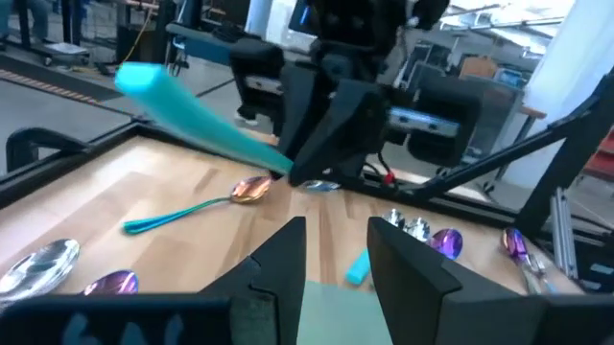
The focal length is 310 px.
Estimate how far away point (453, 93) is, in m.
0.183
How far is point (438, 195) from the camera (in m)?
0.562
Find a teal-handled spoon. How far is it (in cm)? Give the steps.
Location: (250, 190)
Endpoints: (123, 226), (269, 184)
Size in the image = sqrt((269 - 123)^2 + (226 - 184)^2) = 152 px
Physical size: about 20.0 cm
Depth = focal length * physical size / size in the image = 310 * 20.0 / 152 = 40.8 cm
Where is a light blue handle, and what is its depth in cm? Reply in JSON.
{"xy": [357, 273], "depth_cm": 34.2}
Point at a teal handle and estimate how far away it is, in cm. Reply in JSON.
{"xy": [135, 226], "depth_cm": 31.9}
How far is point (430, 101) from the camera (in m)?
0.193
